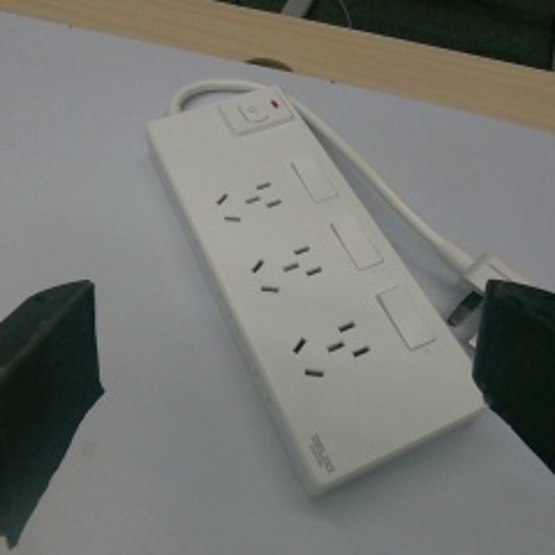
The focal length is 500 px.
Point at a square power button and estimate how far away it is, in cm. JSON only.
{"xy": [253, 112], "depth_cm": 28.7}
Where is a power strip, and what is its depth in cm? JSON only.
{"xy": [357, 359], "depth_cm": 21.5}
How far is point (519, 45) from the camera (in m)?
1.403
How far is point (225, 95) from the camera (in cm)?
33.2
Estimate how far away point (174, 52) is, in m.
0.358
